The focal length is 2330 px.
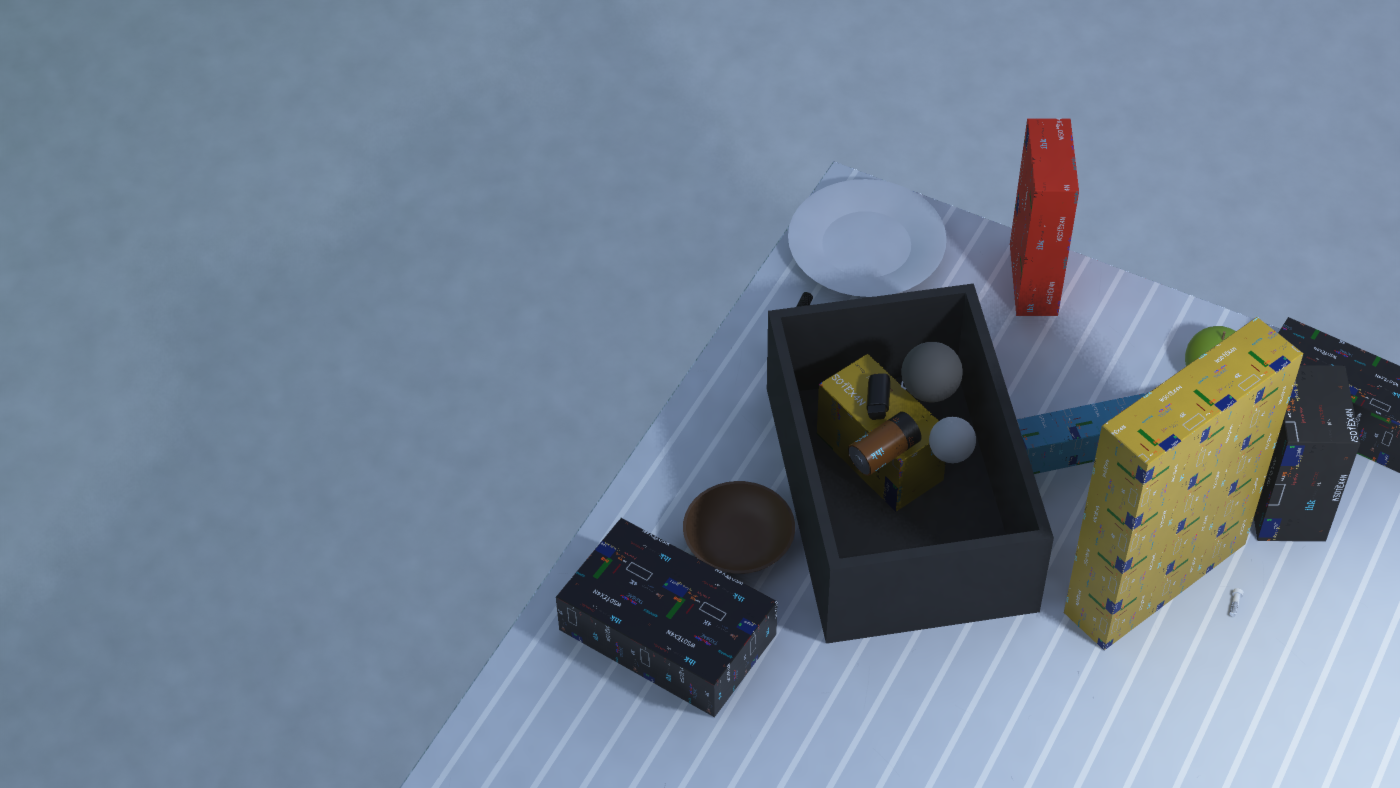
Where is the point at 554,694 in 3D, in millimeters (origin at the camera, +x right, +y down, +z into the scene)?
(-131, 270, 2089)

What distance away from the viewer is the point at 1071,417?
2221mm

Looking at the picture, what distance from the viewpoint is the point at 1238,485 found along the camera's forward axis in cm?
206.3

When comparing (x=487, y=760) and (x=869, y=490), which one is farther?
(x=869, y=490)

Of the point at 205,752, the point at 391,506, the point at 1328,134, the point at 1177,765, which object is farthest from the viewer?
the point at 1328,134

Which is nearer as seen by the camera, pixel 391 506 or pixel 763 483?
pixel 763 483

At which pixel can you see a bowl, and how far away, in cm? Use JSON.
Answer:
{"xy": [739, 527], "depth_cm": 219.5}

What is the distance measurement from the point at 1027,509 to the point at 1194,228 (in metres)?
1.31

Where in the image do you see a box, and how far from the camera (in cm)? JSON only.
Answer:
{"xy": [667, 616], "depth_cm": 207.2}

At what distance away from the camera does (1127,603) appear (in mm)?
2069

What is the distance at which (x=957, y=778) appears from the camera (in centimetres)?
203.2

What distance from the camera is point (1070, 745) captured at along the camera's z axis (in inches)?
80.74

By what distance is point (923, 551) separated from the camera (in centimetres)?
203.5

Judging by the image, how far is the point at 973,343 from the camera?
2.22 metres

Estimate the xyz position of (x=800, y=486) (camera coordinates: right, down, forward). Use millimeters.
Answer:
(93, 85, 2147)

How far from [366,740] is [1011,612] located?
97.3cm

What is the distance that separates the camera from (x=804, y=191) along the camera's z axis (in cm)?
333.5

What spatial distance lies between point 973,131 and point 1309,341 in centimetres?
122.2

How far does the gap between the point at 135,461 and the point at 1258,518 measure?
5.033 ft
